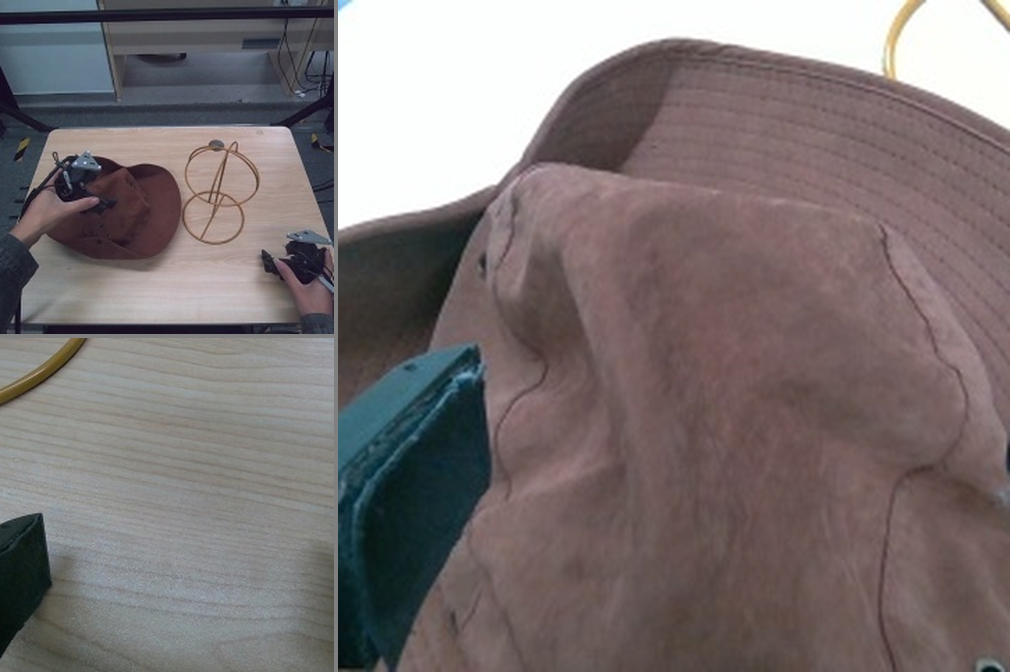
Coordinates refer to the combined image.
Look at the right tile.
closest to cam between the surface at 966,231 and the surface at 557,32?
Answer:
The surface at 966,231
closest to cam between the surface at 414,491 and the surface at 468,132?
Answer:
The surface at 414,491
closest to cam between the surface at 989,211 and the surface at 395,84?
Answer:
The surface at 989,211
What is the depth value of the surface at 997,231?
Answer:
Approximately 9.6 inches
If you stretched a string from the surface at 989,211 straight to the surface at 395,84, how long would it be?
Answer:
Approximately 12.2 inches
